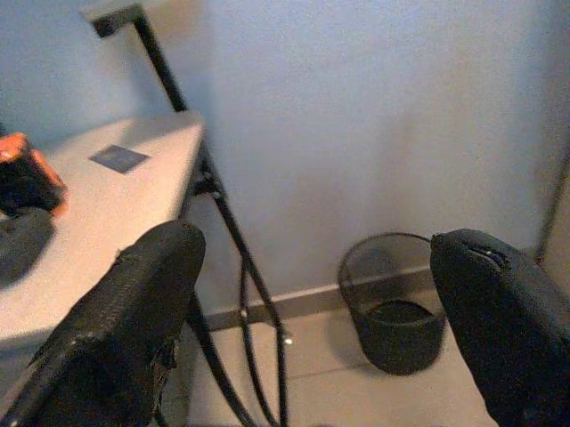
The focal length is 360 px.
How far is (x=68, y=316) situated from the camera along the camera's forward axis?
0.203ft

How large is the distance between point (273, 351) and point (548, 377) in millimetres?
941

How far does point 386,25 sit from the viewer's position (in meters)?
0.620

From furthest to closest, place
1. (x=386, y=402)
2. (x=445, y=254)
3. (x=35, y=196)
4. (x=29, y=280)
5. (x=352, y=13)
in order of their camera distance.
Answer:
1. (x=386, y=402)
2. (x=352, y=13)
3. (x=35, y=196)
4. (x=29, y=280)
5. (x=445, y=254)

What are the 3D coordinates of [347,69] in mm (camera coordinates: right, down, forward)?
(112, -269, 663)

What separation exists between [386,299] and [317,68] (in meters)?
0.656

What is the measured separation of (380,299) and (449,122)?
0.515m

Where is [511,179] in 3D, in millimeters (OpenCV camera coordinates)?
(528, -88, 849)

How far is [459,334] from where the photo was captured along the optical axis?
86 millimetres

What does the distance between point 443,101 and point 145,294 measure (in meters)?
0.768

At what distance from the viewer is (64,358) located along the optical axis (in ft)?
0.180

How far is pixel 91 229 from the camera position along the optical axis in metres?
0.404

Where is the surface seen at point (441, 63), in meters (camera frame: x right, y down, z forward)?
(0.285, -0.283, 0.665)

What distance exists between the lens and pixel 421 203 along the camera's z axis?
2.840ft

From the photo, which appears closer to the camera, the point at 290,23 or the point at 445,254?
the point at 445,254

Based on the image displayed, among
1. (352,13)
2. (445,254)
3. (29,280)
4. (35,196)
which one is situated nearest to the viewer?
(445,254)

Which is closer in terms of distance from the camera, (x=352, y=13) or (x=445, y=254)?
(x=445, y=254)

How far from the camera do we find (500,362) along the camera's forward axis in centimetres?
7.0

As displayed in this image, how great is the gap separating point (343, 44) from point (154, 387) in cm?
66.9

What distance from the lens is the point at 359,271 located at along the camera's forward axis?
979mm

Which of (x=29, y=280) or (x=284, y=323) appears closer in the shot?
(x=29, y=280)

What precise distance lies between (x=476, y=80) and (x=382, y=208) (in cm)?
32.8

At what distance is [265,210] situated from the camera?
0.836 m
